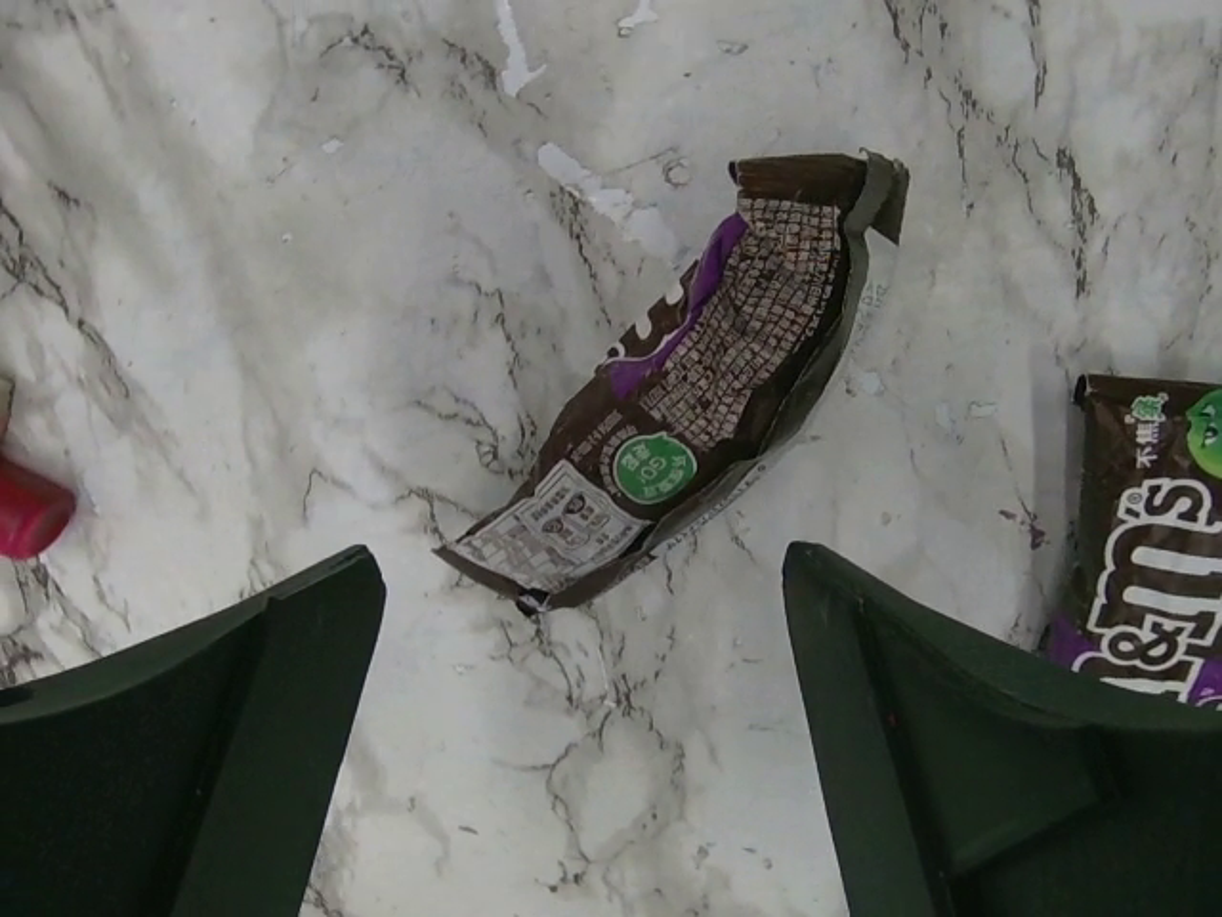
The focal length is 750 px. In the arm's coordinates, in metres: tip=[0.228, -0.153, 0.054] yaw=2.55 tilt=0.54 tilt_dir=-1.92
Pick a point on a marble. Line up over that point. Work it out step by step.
Marble: pixel (325, 243)
Going straight down, the gripper lands at: (588, 545)
Error right in the image ~ -0.065 m
Error up in the image ~ 0.059 m
Image right, in the arm's axes = (cos(yaw), sin(yaw)) = (cos(2.55), sin(2.55)) = (-0.830, 0.558)
Image up, in the arm's axes = (-sin(yaw), cos(yaw)) = (-0.558, -0.830)
Move = error right * image right + error up * image up = -0.065 * (-0.830, 0.558) + 0.059 * (-0.558, -0.830) = (0.021, -0.085) m
Target = tip + move = (0.228, -0.153) + (0.021, -0.085) = (0.249, -0.238) m
Length of the move = sqrt(0.021**2 + (-0.085)**2) = 0.088 m
Already lined up (within 0.02 m)? 0.088 >= 0.02, so no
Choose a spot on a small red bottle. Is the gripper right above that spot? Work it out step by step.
Small red bottle: pixel (35, 507)
Going straight down, the gripper lands at: (588, 545)
Error right in the image ~ -0.148 m
Error up in the image ~ -0.006 m (measured parallel to the ground, though from here the point appears above the landing spot)
Image right, in the arm's axes = (cos(yaw), sin(yaw)) = (cos(2.55), sin(2.55)) = (-0.830, 0.558)
Image up, in the arm's axes = (-sin(yaw), cos(yaw)) = (-0.558, -0.830)
Move = error right * image right + error up * image up = -0.148 * (-0.830, 0.558) + (-0.006) * (-0.558, -0.830) = (0.126, -0.078) m
Target = tip + move = (0.228, -0.153) + (0.126, -0.078) = (0.354, -0.231) m
Length of the move = sqrt(0.126**2 + (-0.078)**2) = 0.148 m
Lined up (within 0.02 m)? 0.148 >= 0.02, so no
